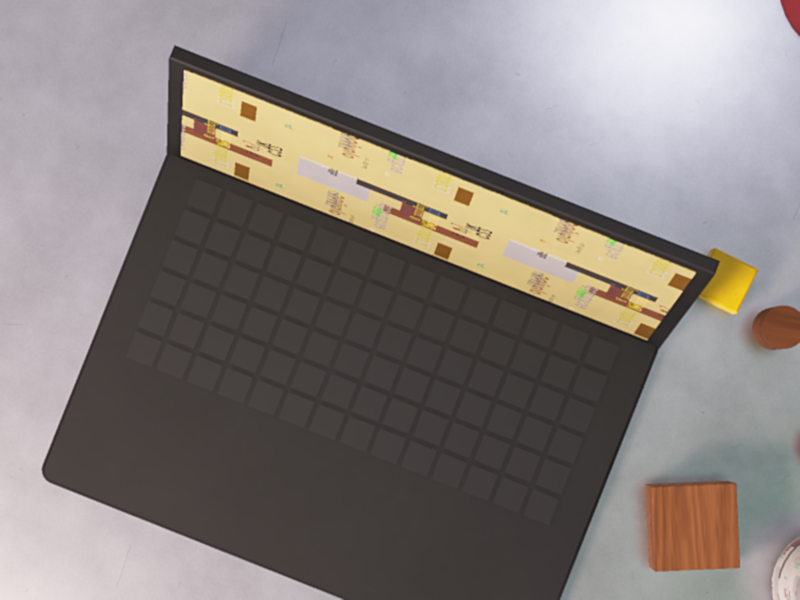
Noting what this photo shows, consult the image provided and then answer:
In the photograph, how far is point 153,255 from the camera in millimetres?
1862

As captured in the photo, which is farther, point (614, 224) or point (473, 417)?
point (473, 417)

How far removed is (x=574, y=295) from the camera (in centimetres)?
181.9

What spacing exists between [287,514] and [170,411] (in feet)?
0.296

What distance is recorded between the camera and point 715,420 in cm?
187.1

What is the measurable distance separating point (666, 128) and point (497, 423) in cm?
19.9

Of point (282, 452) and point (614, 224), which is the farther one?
point (282, 452)

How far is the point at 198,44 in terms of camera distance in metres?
1.877

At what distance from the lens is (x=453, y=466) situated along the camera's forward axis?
185.7cm

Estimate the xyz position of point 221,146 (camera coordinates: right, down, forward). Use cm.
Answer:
(-10.0, -8.6, 180.3)

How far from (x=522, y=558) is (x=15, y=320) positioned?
32.5 centimetres

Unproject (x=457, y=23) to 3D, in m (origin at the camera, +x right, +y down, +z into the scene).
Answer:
(0.034, -0.161, 1.877)

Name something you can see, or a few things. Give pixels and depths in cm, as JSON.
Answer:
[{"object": "block", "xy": [728, 282], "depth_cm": 184.5}, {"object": "laptop", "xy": [364, 353], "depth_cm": 185.9}]

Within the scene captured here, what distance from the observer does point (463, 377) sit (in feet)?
6.098

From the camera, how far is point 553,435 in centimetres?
185.9

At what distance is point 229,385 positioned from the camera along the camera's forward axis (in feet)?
6.098

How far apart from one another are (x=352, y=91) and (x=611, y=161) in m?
0.156
